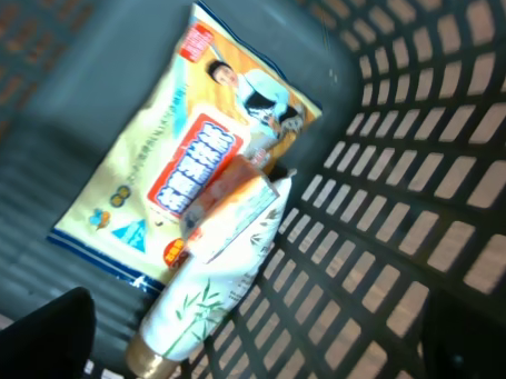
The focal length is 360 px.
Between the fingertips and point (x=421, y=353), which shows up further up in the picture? the fingertips
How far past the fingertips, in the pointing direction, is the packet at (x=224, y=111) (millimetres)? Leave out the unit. 204
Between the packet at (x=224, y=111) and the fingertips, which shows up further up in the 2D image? the packet at (x=224, y=111)
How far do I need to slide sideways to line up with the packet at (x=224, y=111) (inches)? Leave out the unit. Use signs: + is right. -0.8
